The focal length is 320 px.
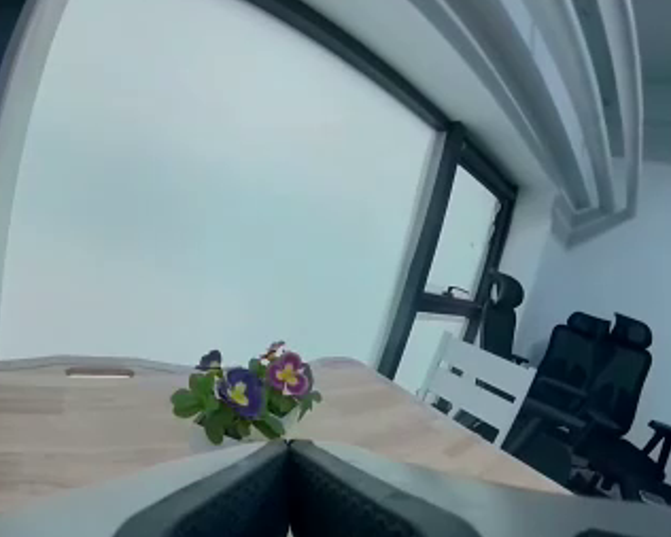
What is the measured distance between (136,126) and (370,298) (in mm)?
1140

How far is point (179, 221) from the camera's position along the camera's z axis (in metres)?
0.848

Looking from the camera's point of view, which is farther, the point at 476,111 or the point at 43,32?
the point at 476,111

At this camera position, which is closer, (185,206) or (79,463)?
(79,463)

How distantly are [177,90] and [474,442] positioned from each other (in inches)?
44.82

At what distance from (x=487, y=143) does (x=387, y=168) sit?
2.162 feet

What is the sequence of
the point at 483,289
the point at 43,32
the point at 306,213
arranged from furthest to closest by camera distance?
1. the point at 483,289
2. the point at 306,213
3. the point at 43,32

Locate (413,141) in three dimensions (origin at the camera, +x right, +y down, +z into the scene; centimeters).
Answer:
(35.9, -57.5, 142.0)

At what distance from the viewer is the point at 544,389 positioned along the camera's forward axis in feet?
6.357

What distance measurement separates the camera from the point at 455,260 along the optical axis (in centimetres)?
183.1

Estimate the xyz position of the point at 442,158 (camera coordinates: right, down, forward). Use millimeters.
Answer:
(512, -519, 1484)

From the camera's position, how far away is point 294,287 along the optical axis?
117.0 cm

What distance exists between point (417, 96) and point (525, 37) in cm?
48.9

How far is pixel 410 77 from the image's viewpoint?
1200mm

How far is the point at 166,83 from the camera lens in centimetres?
73.3

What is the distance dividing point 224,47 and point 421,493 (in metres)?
1.076

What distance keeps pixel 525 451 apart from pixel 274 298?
1.098 metres

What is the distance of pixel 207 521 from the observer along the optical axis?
0.057m

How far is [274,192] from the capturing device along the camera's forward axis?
1.030 metres

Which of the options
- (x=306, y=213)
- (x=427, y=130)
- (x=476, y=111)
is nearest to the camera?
(x=306, y=213)

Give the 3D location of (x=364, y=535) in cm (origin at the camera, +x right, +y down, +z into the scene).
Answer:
(0.9, 6.4, 6.3)

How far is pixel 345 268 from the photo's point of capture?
4.319ft

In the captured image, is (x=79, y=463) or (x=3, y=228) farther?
(x=3, y=228)
